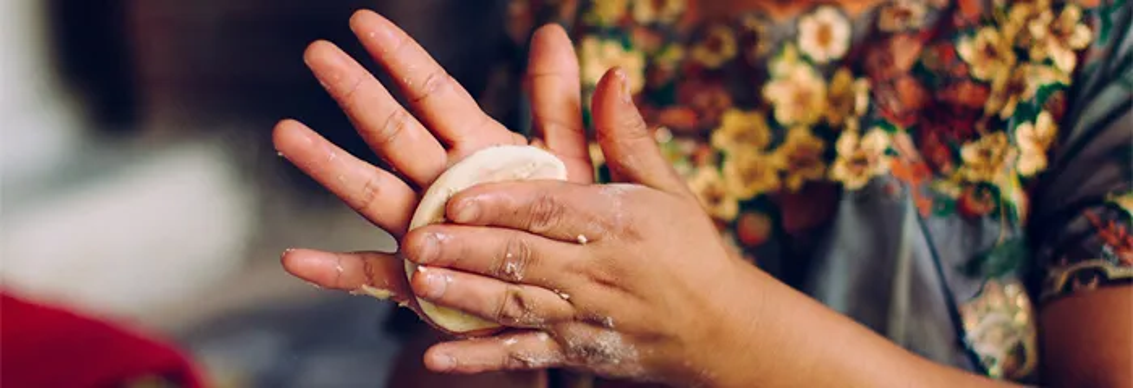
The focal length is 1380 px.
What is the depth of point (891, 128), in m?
0.747
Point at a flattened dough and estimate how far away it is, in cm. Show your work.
Pixel: (465, 180)
Endpoints: (426, 317), (507, 146)
Apparent span = √((507 - 426)² + (317 - 146)²) = 189 px
True span ≈ 8.3 cm
Distance from the camera = focal length × true span / apparent span = 1380 × 8.3 / 189 = 60.6 cm
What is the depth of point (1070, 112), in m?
0.719
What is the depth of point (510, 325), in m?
0.603
